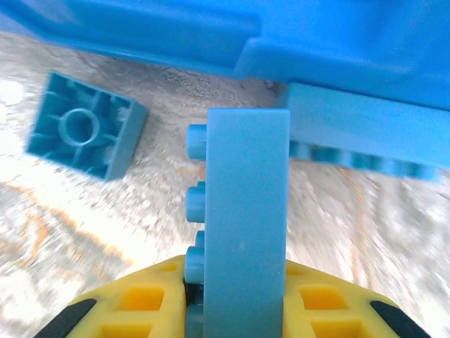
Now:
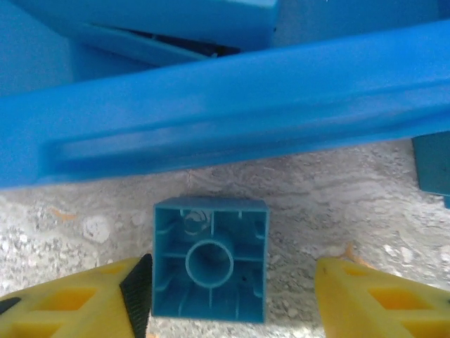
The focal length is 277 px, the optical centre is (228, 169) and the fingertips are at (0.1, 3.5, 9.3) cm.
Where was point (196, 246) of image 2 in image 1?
[74, 111]
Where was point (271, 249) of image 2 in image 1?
[144, 151]
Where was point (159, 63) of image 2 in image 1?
out of view
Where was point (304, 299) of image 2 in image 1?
[157, 196]
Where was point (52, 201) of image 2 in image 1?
out of view
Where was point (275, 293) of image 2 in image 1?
[138, 185]
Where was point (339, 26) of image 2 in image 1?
out of view
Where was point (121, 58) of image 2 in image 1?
out of view
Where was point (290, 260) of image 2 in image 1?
[156, 163]
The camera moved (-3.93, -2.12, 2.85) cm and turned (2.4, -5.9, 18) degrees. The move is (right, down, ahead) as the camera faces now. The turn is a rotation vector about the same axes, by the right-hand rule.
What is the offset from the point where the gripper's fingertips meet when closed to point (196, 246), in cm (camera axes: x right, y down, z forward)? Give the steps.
Same point in image 1: (74, 111)
Lens distortion: small
With the camera's turn undone = (74, 111) rotated by (-2.4, 5.9, -18) degrees = (102, 169)
Shift in x = 102 − 196 = -94 px
Pixels from centre = 102 − 228 = -126 px
Depth = (focal length × move right − pixels from centre × move ahead) / shift = (277 × (-3.93) − (-126) × 2.85) / (-94) = (-1088.61 − (-359.1)) / (-94) = -729.51 / (-94) = 7.8 cm
Right of the camera = (x − centre x) × depth / focal length = (196 − 228) × 7.8 / 277 = -0.9 cm
Down from the camera = (y − centre y) × depth / focal length = (246 − 169) × 7.8 / 277 = 2.2 cm
From the fingertips = (right, down, depth) − fingertips = (-0.9, 2.2, 7.8) − (0.1, 3.5, 9.3) = (-1.0, -1.3, -1.5) cm
Is that point where the fingertips would close? no
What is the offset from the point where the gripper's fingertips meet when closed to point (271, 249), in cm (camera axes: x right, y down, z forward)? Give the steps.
Same point in image 1: (144, 151)
Lens distortion: small
With the camera's turn undone = (144, 151) rotated by (-2.4, 5.9, -18) degrees = (174, 185)
Shift in x = 174 − 271 = -97 px
Pixels from centre = 174 − 228 = -54 px
Depth = (focal length × move right − pixels from centre × move ahead) / shift = (277 × (-3.93) − (-54) × 2.85) / (-97) = (-1088.61 − (-153.9)) / (-97) = -934.71 / (-97) = 9.6 cm
Right of the camera = (x − centre x) × depth / focal length = (271 − 228) × 9.6 / 277 = 1.5 cm
Down from the camera = (y − centre y) × depth / focal length = (249 − 169) × 9.6 / 277 = 2.8 cm
From the fingertips = (right, down, depth) − fingertips = (1.5, 2.8, 9.6) − (0.1, 3.5, 9.3) = (1.4, -0.7, 0.3) cm
Is that point where the fingertips would close? maybe
